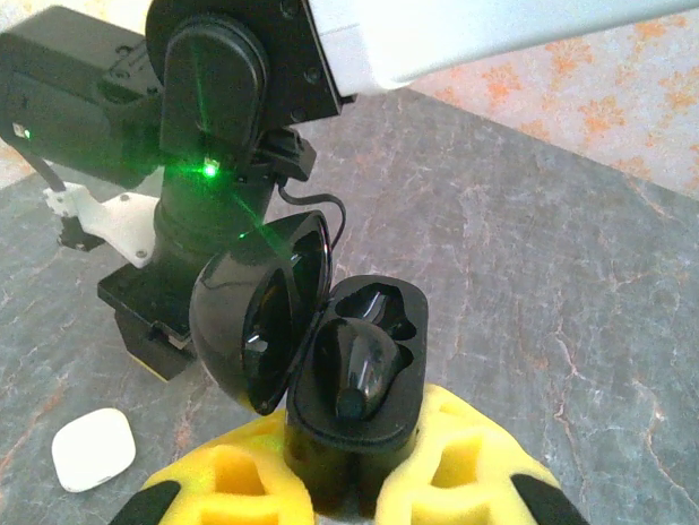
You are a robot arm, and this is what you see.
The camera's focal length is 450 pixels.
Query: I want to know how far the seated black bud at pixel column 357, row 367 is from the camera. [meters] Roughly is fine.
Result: about 0.06 m
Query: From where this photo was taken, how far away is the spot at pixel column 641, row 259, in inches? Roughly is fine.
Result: about 18 in
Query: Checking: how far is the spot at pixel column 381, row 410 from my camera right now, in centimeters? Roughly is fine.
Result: about 7 cm
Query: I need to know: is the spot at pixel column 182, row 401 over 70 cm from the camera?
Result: no
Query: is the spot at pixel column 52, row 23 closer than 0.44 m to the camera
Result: yes
